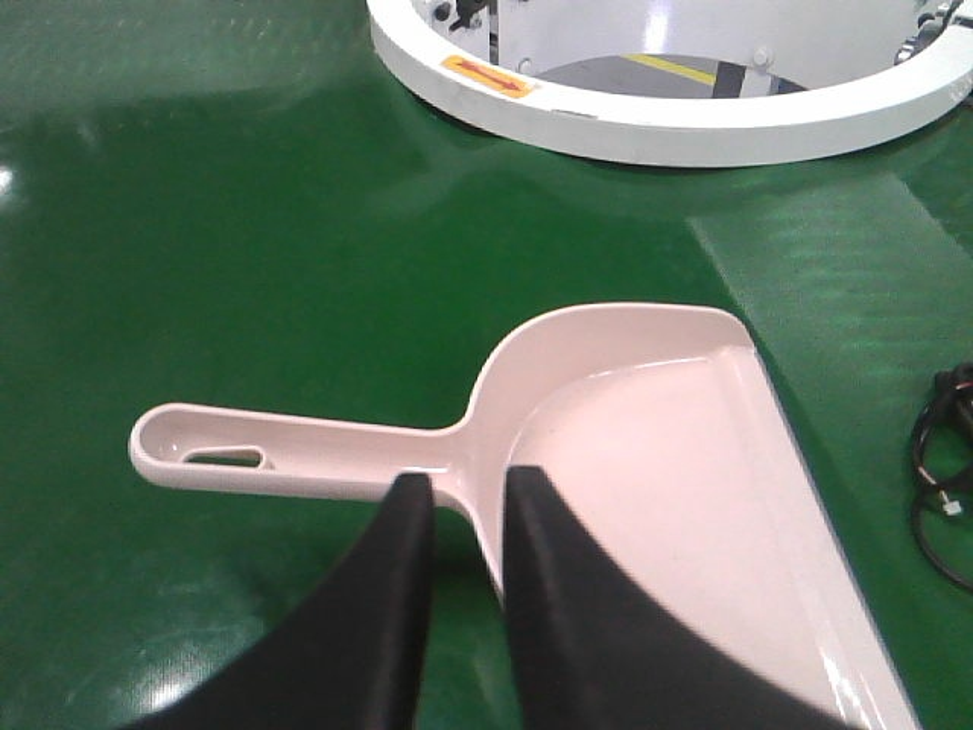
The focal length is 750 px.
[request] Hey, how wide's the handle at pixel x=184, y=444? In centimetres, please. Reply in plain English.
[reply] My estimate is 3.0 cm.
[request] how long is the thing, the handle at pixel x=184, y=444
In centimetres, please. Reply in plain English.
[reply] I'd put the handle at pixel x=184, y=444 at 12.3 cm.
